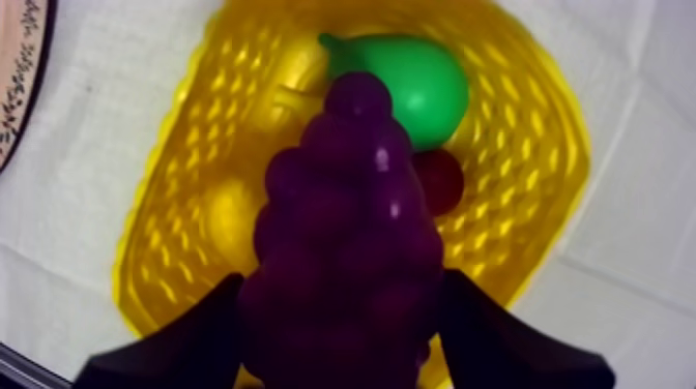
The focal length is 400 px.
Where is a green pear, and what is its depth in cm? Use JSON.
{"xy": [419, 77], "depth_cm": 18.1}
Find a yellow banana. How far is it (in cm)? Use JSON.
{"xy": [289, 87], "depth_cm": 22.2}
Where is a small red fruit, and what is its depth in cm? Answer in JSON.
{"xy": [444, 178], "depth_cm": 21.7}
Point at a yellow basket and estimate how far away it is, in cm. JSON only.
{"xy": [559, 135], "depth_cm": 17.7}
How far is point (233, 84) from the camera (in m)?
0.176
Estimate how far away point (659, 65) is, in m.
0.251
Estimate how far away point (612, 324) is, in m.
0.329
